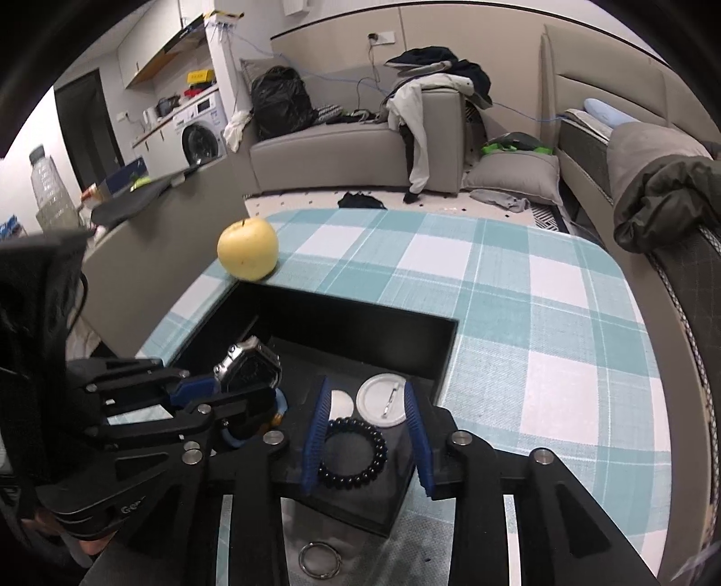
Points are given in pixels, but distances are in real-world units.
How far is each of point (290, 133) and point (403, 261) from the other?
1392mm

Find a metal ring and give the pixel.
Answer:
(320, 559)

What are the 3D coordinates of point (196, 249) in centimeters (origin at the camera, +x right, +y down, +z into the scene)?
(-28.0, -10.3, 38.0)

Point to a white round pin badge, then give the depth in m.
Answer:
(383, 398), 0.192 m

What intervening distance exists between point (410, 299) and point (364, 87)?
163.8 centimetres

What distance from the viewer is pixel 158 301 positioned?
336 mm

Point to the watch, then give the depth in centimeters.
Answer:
(250,369), 14.5 centimeters

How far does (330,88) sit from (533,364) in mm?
1823

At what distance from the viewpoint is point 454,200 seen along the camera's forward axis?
1142mm

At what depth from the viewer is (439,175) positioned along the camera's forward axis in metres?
1.09

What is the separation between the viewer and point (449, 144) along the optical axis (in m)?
0.98

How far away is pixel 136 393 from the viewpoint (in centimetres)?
11.0

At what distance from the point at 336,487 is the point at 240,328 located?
145mm

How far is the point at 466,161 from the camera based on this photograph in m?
1.31

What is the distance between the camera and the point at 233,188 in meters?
0.42

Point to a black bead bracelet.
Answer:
(381, 450)

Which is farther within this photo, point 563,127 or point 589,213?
point 563,127

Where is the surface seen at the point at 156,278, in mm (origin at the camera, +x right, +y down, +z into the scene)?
(-319, -50, 325)

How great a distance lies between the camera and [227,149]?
1293mm

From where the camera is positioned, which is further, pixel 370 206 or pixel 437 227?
pixel 370 206

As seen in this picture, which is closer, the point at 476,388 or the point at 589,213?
the point at 476,388
